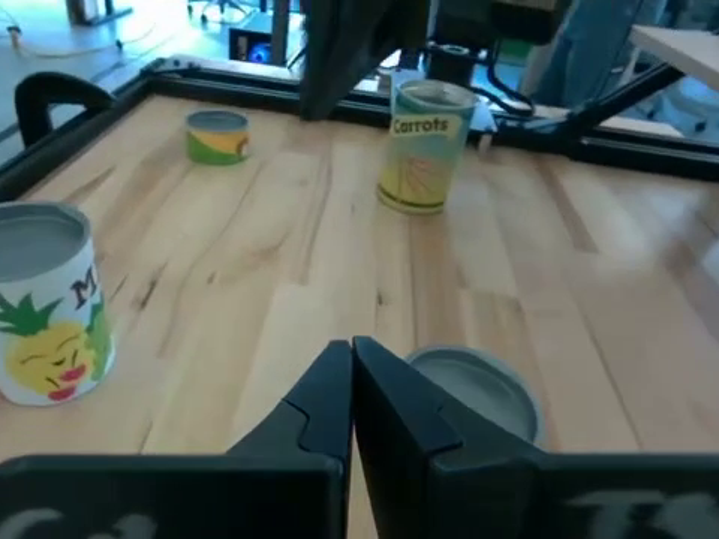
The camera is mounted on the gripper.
Q1. the yellow-green label at pixel (411, 125) less than 500 mm from the end effector fingertips
Write 1 for yes and 0 for no.
A1. 1

Q2. How much more must the gripper move forward for its fingers to be level with the pineapple can at pixel (11, 253)? In millimetres, please.
A2. about 112 mm

Q3. sideways offset the pineapple can at pixel (11, 253) vs gripper
In millimetres, please.
A3. 144 mm to the left

